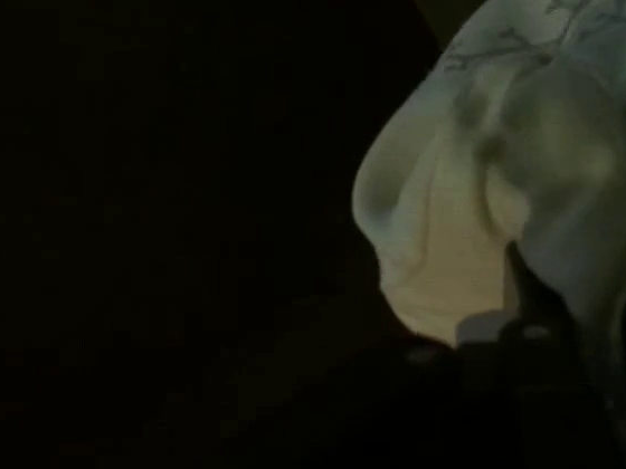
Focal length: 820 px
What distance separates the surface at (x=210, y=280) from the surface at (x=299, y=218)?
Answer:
Roughly 8.8 in
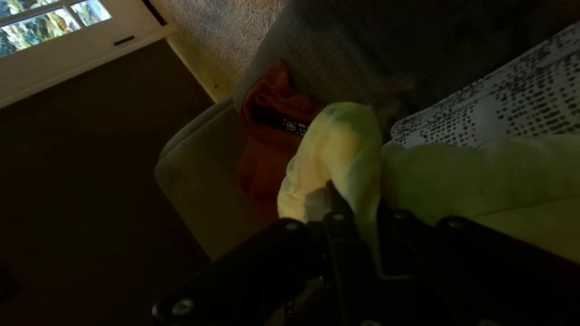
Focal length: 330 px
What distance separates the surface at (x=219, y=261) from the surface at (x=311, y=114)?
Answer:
Roughly 27.3 in
